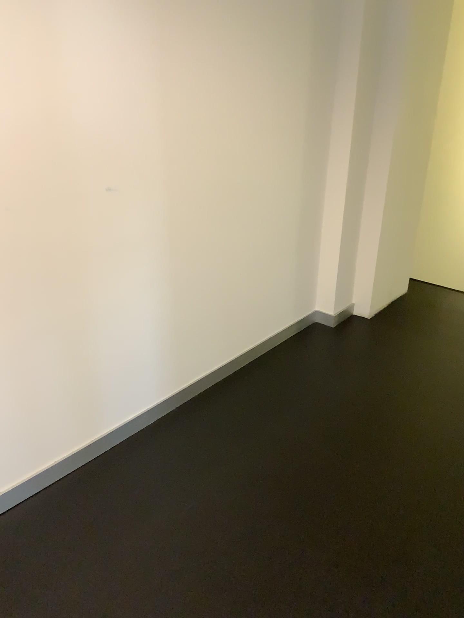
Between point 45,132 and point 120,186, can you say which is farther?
point 120,186

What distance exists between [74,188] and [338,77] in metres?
1.62

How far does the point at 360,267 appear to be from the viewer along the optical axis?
321cm

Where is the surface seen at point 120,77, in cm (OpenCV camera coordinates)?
(-38, -78, 174)

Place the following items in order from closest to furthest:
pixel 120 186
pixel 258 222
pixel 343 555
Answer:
1. pixel 343 555
2. pixel 120 186
3. pixel 258 222

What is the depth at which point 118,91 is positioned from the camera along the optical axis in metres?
1.75

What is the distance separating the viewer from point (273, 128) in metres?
2.44

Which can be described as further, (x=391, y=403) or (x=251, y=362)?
(x=251, y=362)

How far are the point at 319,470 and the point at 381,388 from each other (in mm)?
716

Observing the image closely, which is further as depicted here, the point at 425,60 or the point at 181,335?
the point at 425,60

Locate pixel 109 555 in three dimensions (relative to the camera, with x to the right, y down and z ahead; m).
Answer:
(-0.41, 0.81, 1.69)

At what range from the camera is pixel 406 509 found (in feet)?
6.20

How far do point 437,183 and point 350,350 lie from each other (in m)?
1.81

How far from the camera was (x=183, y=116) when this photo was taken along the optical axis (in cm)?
200

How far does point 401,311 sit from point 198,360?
1659mm

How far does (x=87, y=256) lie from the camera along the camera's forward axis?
1.84 metres

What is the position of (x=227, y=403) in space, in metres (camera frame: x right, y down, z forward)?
(-0.03, 0.46, 2.48)

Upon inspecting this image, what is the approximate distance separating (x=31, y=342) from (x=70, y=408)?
339mm

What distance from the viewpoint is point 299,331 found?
10.4 ft

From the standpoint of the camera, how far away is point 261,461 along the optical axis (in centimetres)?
211

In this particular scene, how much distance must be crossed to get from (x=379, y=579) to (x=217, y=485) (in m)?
0.66

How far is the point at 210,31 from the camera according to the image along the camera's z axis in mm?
1986

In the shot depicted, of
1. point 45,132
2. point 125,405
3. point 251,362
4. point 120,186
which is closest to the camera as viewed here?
point 45,132
